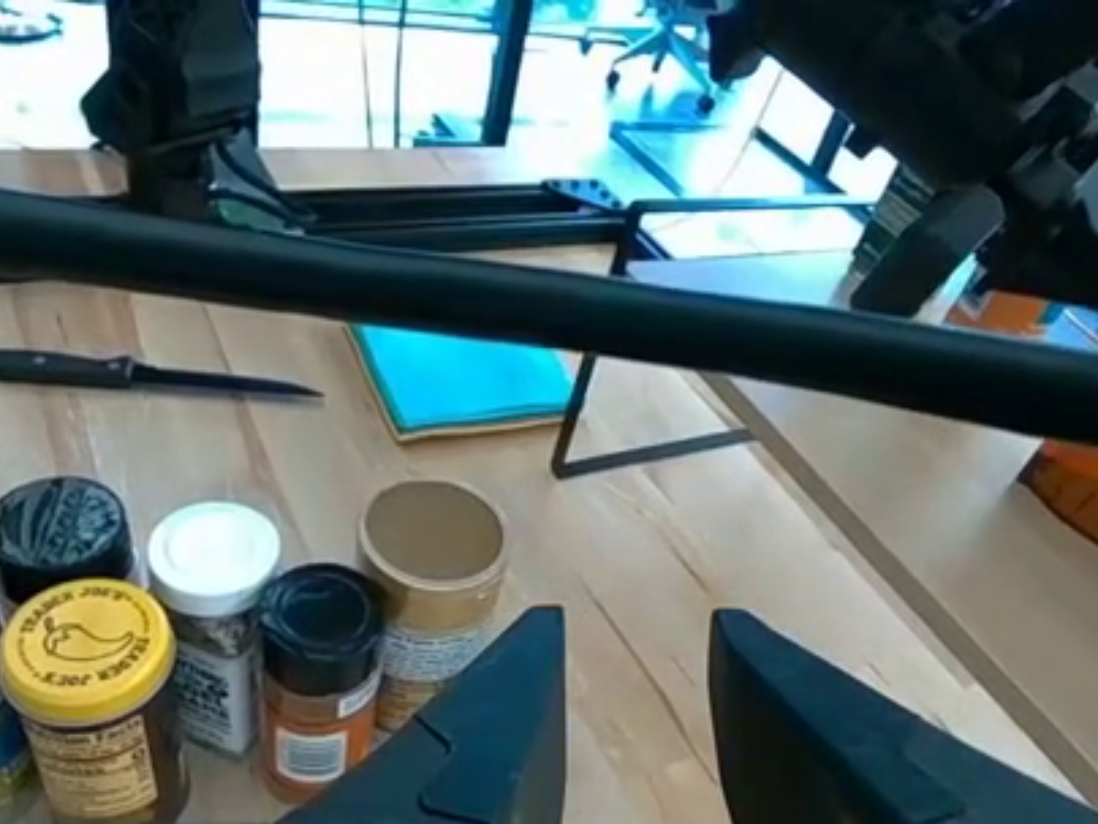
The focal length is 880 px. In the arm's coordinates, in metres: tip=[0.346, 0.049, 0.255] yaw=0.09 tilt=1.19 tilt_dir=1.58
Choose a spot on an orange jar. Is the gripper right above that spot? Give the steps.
Orange jar: at (322, 624)
Where the gripper would land: below the picture
Gap right in the picture ≈ -0.060 m
Gap up in the picture ≈ 0.123 m
Picture right, in the arm's axes = (cos(yaw), sin(yaw)) = (cos(0.09), sin(0.09)) = (0.996, 0.090)
Picture up, in the arm's axes = (-sin(yaw), cos(yaw)) = (-0.090, 0.996)
Move = gap right · picture right + gap up · picture up = -0.060 · (0.996, 0.090) + 0.123 · (-0.090, 0.996) = (-0.071, 0.117) m
New position = tip + move = (0.346, 0.049) + (-0.071, 0.117) = (0.275, 0.166) m
Length of the move = √((-0.071)² + 0.117²) = 0.137 m
Lined up (within 0.02 m)? 0.137 ≥ 0.02, so no
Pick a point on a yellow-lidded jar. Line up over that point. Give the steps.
Yellow-lidded jar: at (88, 640)
Where the gripper would land: below the picture
Gap right in the picture ≈ -0.128 m
Gap up in the picture ≈ 0.101 m
Picture right, in the arm's axes = (cos(yaw), sin(yaw)) = (cos(0.09), sin(0.09)) = (0.996, 0.090)
Picture up, in the arm's axes = (-sin(yaw), cos(yaw)) = (-0.090, 0.996)
Move = gap right · picture right + gap up · picture up = -0.128 · (0.996, 0.090) + 0.101 · (-0.090, 0.996) = (-0.137, 0.089) m
New position = tip + move = (0.346, 0.049) + (-0.137, 0.089) = (0.209, 0.138) m
Length of the move = √((-0.137)² + 0.089²) = 0.163 m
Lined up before moving (within 0.02 m)? 0.163 ≥ 0.02, so no
